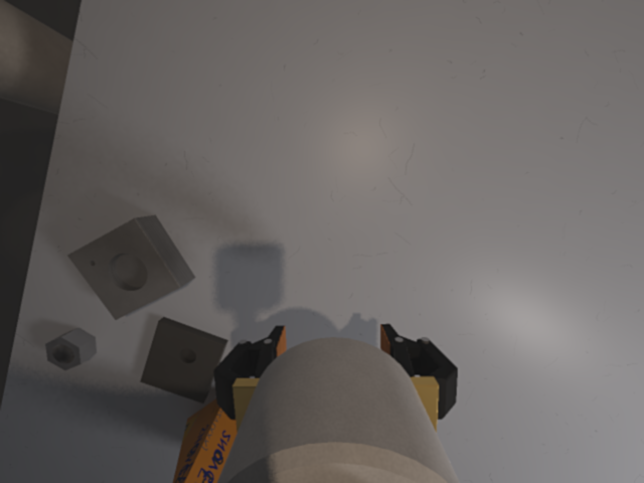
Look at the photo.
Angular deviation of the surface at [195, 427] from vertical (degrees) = 0 degrees
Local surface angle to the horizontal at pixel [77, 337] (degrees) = 90 degrees
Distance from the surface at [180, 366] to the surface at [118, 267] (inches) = 5 inches
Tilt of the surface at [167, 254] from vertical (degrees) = 0 degrees
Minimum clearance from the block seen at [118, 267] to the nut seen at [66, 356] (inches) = 2 inches
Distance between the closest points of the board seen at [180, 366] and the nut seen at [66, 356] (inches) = 2 inches
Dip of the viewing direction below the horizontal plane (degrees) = 78 degrees
